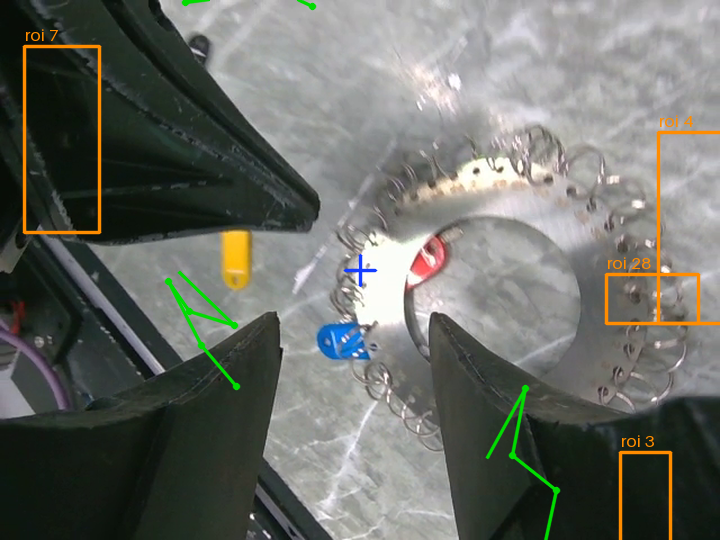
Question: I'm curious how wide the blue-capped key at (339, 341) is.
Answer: approx. 0.8 in

